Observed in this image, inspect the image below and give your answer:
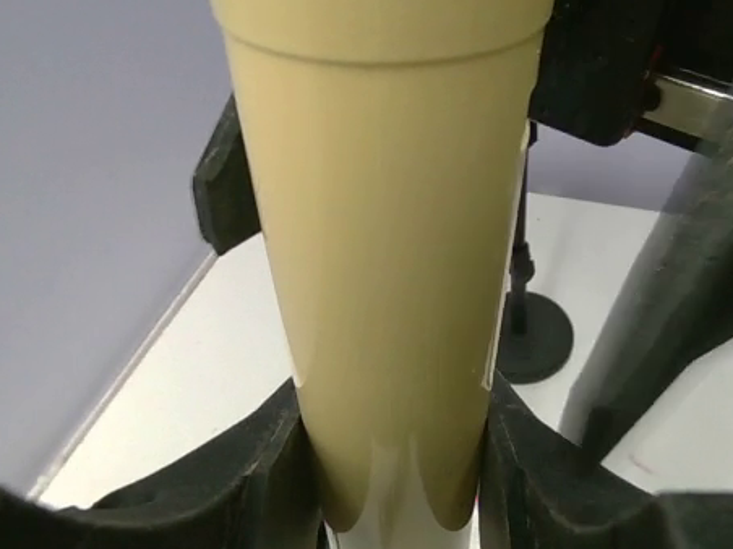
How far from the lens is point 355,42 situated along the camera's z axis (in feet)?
0.20

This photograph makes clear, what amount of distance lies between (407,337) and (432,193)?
0.87 inches

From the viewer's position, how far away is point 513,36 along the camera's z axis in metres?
0.06

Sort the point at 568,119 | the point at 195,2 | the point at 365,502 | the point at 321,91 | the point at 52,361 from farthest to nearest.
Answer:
the point at 195,2 → the point at 52,361 → the point at 568,119 → the point at 365,502 → the point at 321,91

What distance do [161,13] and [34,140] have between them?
0.21 metres

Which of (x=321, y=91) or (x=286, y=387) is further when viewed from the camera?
(x=286, y=387)

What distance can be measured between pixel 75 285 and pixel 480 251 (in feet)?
2.23

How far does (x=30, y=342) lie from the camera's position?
64.3 cm

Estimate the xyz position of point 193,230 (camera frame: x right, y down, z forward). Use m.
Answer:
(-0.218, -0.055, 0.837)

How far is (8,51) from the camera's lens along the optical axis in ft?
1.90

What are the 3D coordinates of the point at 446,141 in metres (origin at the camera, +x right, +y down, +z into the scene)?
(0.009, -0.014, 0.068)

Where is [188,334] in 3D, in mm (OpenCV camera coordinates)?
(-206, 71, 764)

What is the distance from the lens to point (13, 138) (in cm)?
59.5

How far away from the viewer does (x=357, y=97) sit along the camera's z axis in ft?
0.21

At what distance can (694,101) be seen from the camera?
127 mm

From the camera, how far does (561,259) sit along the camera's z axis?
73.6cm

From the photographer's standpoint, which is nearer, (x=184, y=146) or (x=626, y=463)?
(x=626, y=463)

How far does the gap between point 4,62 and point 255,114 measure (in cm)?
60.6

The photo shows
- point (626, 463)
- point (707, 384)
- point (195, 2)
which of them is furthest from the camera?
point (195, 2)

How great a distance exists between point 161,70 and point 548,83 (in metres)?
0.68

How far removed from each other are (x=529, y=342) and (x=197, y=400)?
35.9 cm

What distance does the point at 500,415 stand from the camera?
0.11 m

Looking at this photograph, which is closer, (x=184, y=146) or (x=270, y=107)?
(x=270, y=107)
